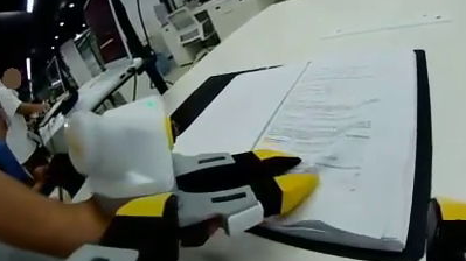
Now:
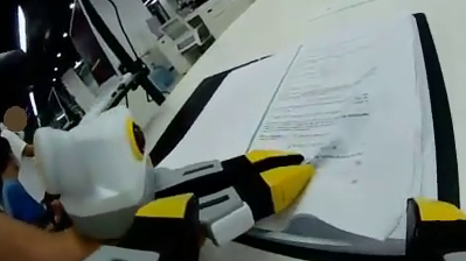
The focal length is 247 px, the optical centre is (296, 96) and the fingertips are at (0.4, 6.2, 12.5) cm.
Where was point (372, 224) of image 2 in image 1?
[369, 226]
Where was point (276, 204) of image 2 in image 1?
[283, 206]
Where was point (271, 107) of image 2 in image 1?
[277, 114]
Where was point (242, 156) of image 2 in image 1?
[250, 152]
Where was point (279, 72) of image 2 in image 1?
[287, 84]
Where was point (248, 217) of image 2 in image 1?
[260, 213]
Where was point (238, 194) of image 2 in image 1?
[254, 193]
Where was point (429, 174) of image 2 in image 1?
[408, 199]
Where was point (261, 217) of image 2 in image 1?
[269, 215]
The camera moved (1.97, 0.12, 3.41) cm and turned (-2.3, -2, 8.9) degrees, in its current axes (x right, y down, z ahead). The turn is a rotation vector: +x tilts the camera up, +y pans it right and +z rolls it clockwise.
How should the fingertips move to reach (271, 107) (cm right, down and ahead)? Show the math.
In image 1: (277, 114)
Lens distortion: small
Without the rotation = (277, 114) rotated by (2.3, 2, -8.9) degrees = (288, 106)
Shift in x = 288 - 271 = 17 px
Pixels from centre = 288 - 296 = -8 px
Depth = (focal length * move right - pixels from centre * move ahead) / shift = (247 * 1.97 - (-8) * 3.41) / 17 = (486.59 - (-27.28)) / 17 = 513.87 / 17 = 30.2 cm
Right of the camera = (x - centre x) * depth / focal length = (271 - 296) * 30.2 / 247 = -3.1 cm
Down from the camera = (y - centre y) * depth / focal length = (107 - 96) * 30.2 / 247 = 1.3 cm
From the fingertips = (right, down, depth) - fingertips = (-3.1, 1.3, 30.2) - (0.4, 6.2, 12.5) = (-3.5, -4.9, 17.7) cm
Between the fingers? no
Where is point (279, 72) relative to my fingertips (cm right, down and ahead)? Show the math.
In image 1: (287, 84)
Lens distortion: small
Without the rotation = (287, 84) rotated by (2.3, 2, -8.9) degrees = (293, 75)
Shift in x = 293 - 279 = 14 px
Pixels from centre = 293 - 296 = -3 px
Depth = (focal length * move right - pixels from centre * move ahead) / shift = (247 * 1.97 - (-3) * 3.41) / 14 = (486.59 - (-10.23)) / 14 = 496.82 / 14 = 35.5 cm
Right of the camera = (x - centre x) * depth / focal length = (279 - 296) * 35.5 / 247 = -2.4 cm
Down from the camera = (y - centre y) * depth / focal length = (72 - 96) * 35.5 / 247 = -3.4 cm
From the fingertips = (right, down, depth) - fingertips = (-2.4, -3.4, 35.5) - (0.4, 6.2, 12.5) = (-2.8, -9.6, 23.0) cm
Between the fingers? no
